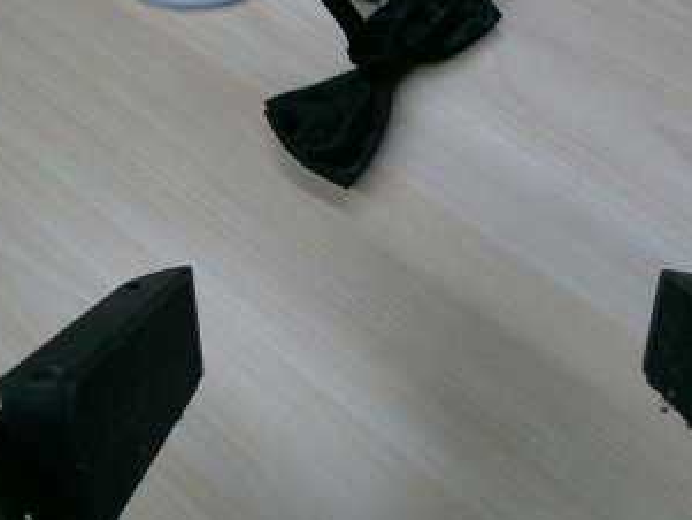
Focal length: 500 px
So how far away from us is the spot at (x=295, y=426) in this picture?
About 18.2 cm.

Order the spot at (x=182, y=316) and the spot at (x=454, y=231) by distance to the camera: which is closest?
The spot at (x=182, y=316).

Report the depth value at the spot at (x=171, y=155).
About 21.5 cm.

Measure the straight-line distance from the spot at (x=502, y=5) to the spot at (x=208, y=157).
About 13.4 cm.

Could you tell me how far apart the spot at (x=171, y=155) and the spot at (x=454, y=231) really are?
About 12.2 cm.

please estimate depth for the spot at (x=208, y=157)
About 21.1 cm.

So how far away from us is the spot at (x=502, y=5) in this picture?
About 19.5 cm.

how far away is the spot at (x=205, y=88) from the camera in this shot
About 21.7 cm.

